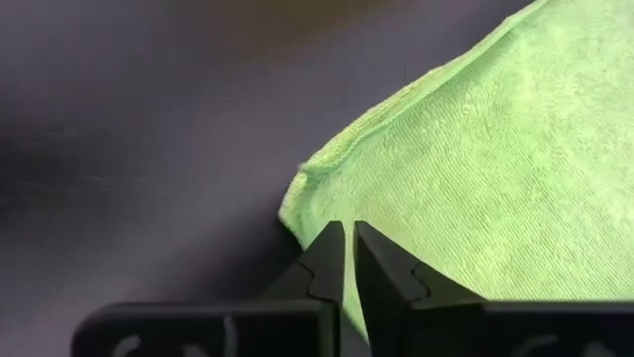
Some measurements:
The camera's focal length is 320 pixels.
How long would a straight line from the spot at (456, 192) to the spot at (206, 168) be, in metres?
About 0.136 meters.
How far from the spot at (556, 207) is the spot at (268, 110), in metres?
It comes to 0.183 meters.
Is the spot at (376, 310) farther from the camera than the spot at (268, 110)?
nope
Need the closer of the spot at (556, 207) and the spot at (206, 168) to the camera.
Pretty sure it's the spot at (206, 168).
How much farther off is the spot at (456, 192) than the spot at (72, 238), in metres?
About 0.037 meters.
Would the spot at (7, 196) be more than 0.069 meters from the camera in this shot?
yep
